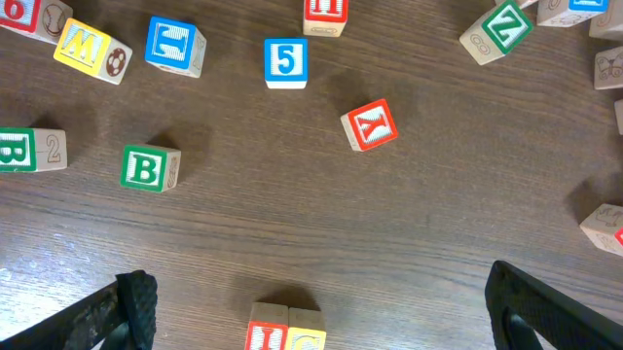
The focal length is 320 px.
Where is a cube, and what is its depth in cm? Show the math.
Pixel: (150, 169)
Edges: (147, 189), (153, 146)
Size in the image = sqrt((153 - 147)**2 + (189 - 146)**2) = 43 px
Actual size ~ 3.1 cm
Depth = focal length * actual size / size in the image = 320 * 3.1 / 43 = 23.1 cm
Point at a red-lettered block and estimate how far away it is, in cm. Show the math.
Pixel: (368, 122)
Edges: (362, 107), (377, 145)
Size in the image = sqrt((377 - 362)**2 + (145 - 107)**2) = 41 px
Actual size ~ 3.0 cm
Depth = focal length * actual size / size in the image = 320 * 3.0 / 41 = 23.4 cm
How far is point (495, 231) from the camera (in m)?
0.277
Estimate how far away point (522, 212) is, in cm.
27.6
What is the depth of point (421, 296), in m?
0.278
